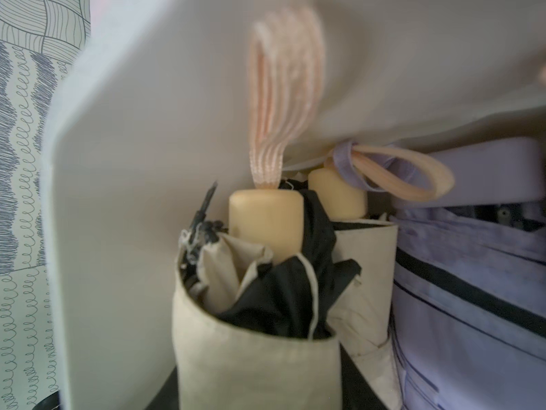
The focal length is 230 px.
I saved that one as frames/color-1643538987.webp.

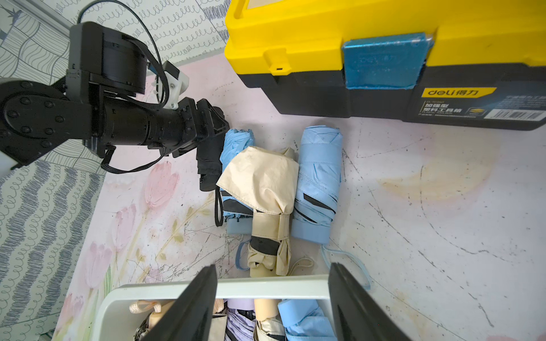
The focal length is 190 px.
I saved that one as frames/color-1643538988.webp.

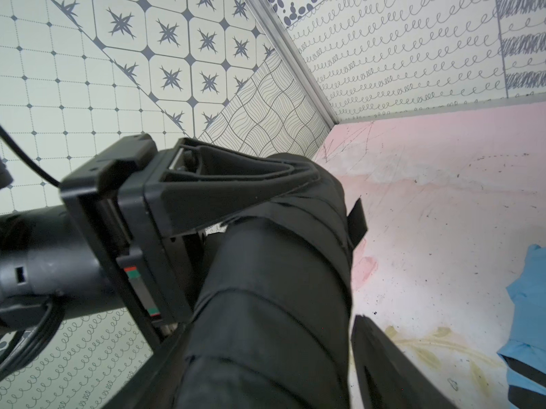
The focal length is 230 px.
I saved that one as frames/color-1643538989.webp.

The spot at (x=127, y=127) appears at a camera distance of 17.7 in.
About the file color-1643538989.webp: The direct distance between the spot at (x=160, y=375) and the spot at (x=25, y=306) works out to 3.0 in.
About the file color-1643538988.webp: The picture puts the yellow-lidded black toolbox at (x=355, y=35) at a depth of 6.6 in.
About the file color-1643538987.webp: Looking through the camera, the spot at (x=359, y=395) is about 2.4 in away.
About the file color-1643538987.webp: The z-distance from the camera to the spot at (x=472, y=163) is 3.8 in.
